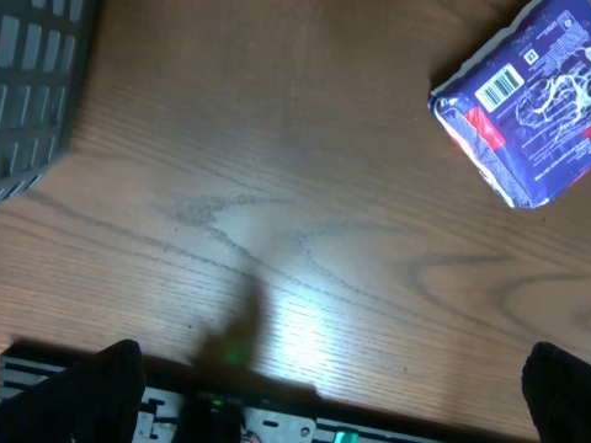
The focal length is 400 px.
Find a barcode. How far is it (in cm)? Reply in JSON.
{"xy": [505, 84], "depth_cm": 29.6}
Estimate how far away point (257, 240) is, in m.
0.368
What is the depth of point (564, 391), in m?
0.080
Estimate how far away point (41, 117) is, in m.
0.271
